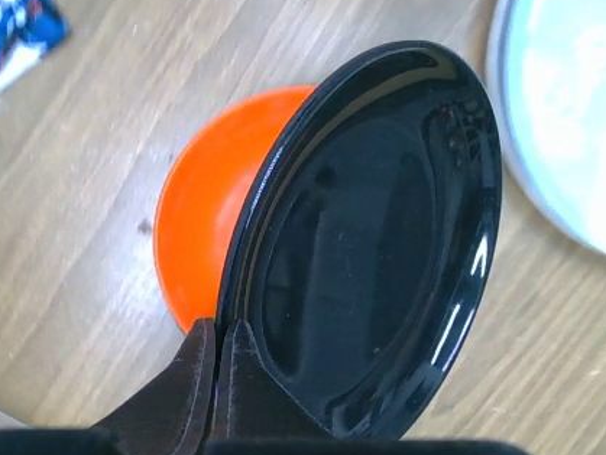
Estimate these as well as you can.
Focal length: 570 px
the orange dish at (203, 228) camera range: 29.0 cm.
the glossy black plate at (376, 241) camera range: 19.7 cm.
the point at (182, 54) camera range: 29.3 cm.
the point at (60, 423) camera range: 31.2 cm.
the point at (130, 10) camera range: 28.9 cm.
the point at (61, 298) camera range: 30.4 cm.
